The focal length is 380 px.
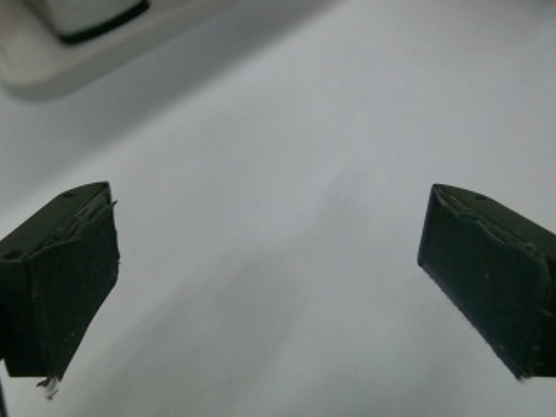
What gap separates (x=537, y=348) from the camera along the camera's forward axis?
0.069m

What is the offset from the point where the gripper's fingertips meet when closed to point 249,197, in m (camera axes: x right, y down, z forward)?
(-0.012, -0.007, 0.043)

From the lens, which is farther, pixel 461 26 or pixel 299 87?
pixel 461 26

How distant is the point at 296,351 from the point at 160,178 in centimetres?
8.7

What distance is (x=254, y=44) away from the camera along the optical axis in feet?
0.639

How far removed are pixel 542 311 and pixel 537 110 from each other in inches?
6.09

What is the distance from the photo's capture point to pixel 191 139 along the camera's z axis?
166mm

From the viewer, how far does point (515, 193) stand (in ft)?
0.537

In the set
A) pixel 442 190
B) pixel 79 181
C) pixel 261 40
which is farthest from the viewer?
pixel 261 40

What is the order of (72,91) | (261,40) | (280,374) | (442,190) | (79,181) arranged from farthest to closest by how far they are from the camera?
(261,40) → (72,91) → (79,181) → (280,374) → (442,190)

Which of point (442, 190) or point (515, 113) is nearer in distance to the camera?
point (442, 190)

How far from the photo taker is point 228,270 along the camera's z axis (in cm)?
14.0

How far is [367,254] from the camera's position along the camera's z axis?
0.147m

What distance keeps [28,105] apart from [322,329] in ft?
0.544

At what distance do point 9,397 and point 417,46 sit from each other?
23.2 cm

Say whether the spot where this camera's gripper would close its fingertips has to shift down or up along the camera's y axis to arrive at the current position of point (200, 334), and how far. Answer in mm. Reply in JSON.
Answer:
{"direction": "down", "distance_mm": 42}

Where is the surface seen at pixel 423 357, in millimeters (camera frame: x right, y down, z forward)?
(49, 50, 132)

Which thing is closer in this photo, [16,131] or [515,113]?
[16,131]

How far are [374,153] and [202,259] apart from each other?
8.7 centimetres

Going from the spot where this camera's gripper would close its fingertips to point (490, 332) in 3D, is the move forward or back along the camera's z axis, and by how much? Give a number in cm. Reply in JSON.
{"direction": "back", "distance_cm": 3.5}

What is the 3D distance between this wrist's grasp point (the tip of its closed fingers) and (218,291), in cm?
4.3

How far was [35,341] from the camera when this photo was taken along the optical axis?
6.1 centimetres

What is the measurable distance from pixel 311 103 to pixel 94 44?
4.27 inches

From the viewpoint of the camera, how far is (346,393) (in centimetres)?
12.4

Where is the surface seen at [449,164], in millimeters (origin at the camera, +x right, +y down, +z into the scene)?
(73, -19, 169)

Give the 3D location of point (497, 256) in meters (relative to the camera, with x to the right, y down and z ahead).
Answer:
(0.041, 0.009, 0.074)

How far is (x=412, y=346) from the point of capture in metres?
0.133
